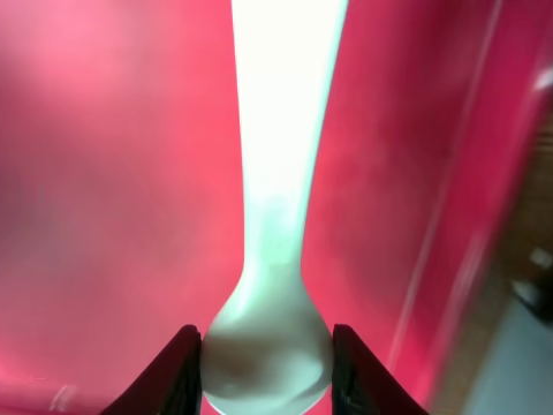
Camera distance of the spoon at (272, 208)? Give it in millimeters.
roughly 80 millimeters
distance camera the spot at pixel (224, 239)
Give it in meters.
roughly 0.158 meters
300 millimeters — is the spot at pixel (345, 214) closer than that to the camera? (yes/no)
yes
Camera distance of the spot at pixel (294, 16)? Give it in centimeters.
roughly 6.0 centimeters
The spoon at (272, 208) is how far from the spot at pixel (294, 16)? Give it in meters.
roughly 0.037 meters
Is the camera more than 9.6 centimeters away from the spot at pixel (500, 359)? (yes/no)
yes
